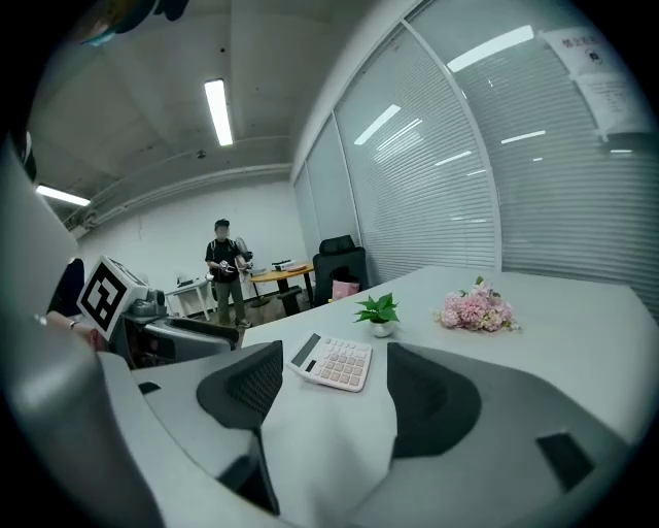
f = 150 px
[INFO] the spot at pixel [305, 170] range from camera: 2.51 m
[INFO] distance camera to the spot at pixel [444, 171]: 0.66 m
[INFO] depth to the spot at pixel [259, 166]: 2.77 m
[INFO] the spot at pixel [330, 161] z-depth: 1.70 m
[INFO] closer one (the spot at pixel [228, 292], the spot at pixel [360, 357]): the spot at pixel [360, 357]
[INFO] the spot at pixel [404, 196] depth: 0.96 m
